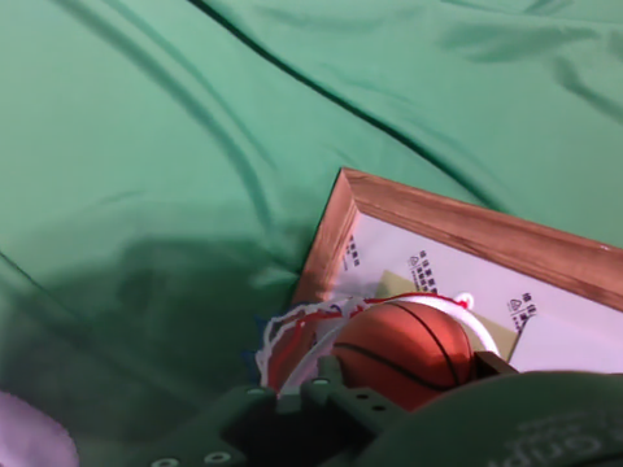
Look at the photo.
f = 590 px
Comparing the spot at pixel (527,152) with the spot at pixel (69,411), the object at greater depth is the spot at pixel (527,152).
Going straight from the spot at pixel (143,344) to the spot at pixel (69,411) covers 0.07 meters.
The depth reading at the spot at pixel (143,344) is 0.44 meters.
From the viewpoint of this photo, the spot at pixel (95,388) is 0.44 meters away.
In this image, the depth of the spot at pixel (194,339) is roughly 0.46 meters.
